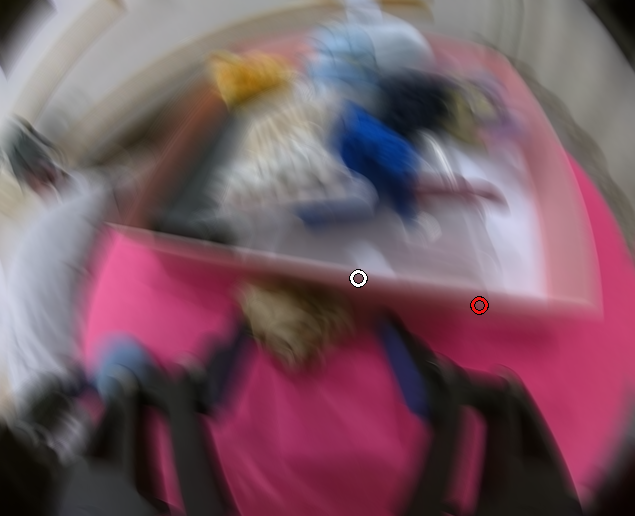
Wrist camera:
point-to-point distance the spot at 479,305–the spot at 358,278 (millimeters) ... 55
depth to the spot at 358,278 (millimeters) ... 86
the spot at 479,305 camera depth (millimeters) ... 85
